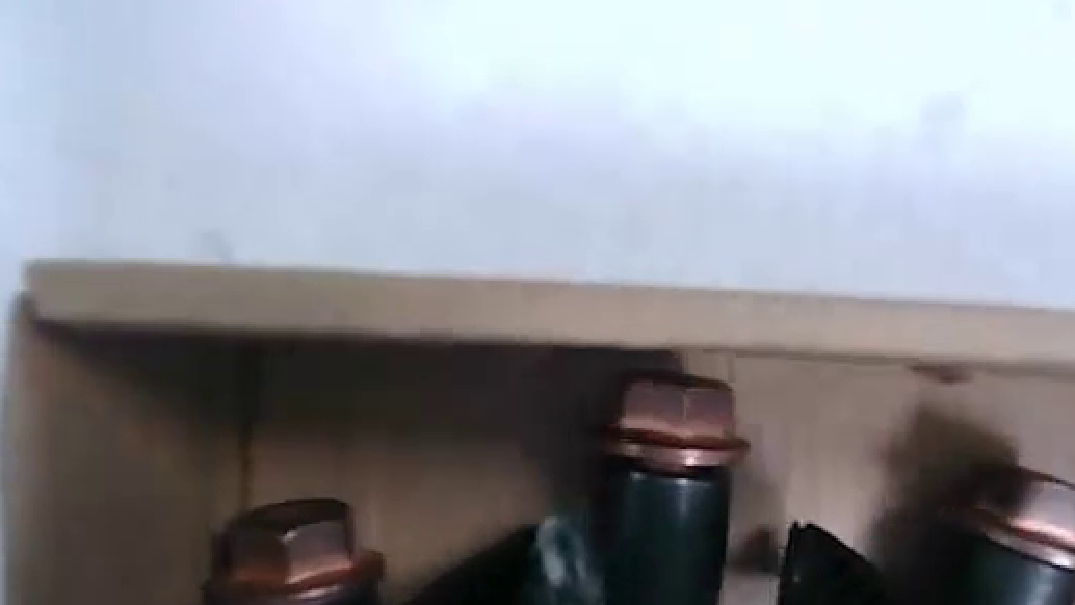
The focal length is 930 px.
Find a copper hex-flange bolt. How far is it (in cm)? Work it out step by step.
Position in the image: (290, 551)
Opposite edges: (214, 570), (353, 542)
Apparent size = √((353 - 214)² + (570 - 542)²) = 142 px
True size ≈ 1.8 cm
Depth = focal length · true size / apparent size = 930 · 1.8 / 142 = 11.8 cm
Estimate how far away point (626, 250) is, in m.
0.133
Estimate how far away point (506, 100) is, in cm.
13.2
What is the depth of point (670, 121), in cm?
13.3
